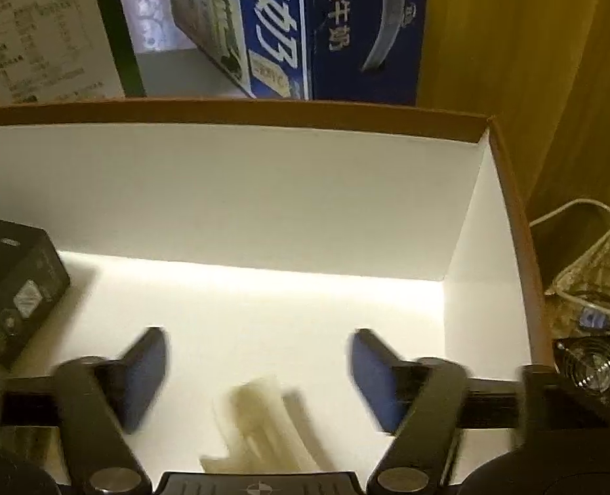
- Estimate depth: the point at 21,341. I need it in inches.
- 9.3 inches
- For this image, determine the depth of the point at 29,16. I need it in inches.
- 9.9 inches
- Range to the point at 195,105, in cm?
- 19.5 centimeters
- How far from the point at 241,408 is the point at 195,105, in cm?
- 13.5 centimeters
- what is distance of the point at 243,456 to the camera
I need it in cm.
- 19.3 centimeters
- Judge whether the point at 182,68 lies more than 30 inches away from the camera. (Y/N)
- N
